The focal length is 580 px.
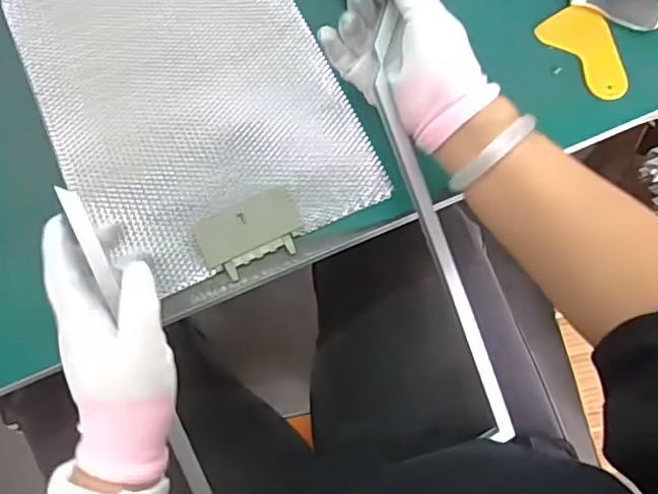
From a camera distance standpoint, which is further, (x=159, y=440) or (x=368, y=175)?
(x=368, y=175)

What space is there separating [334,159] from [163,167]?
0.150 m

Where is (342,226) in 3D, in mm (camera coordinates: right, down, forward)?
(12, -19, 496)

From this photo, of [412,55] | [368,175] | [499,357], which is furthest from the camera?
[499,357]

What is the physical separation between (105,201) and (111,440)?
7.98 inches

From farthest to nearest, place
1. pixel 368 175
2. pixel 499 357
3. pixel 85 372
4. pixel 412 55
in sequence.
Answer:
pixel 499 357 > pixel 368 175 > pixel 412 55 > pixel 85 372

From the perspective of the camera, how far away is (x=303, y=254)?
0.490m

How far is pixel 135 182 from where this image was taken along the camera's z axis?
0.497 meters

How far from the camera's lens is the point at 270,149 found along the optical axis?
51.4 cm

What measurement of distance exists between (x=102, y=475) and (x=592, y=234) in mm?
344

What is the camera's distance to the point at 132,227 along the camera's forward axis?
482 mm

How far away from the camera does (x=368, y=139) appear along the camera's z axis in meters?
0.508

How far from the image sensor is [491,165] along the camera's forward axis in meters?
0.398

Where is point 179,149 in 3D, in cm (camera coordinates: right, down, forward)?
(-13.3, -8.7, 51.3)

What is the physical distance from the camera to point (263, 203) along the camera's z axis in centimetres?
49.8

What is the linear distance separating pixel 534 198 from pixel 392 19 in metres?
0.170

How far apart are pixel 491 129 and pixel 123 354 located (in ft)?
0.939

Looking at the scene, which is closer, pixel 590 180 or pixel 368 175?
pixel 590 180

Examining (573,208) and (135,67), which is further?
(135,67)

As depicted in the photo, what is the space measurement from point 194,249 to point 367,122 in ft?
0.604

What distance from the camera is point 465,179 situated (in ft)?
1.355

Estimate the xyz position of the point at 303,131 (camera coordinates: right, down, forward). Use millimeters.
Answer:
(-24, -104, 516)

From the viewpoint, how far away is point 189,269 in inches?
18.82
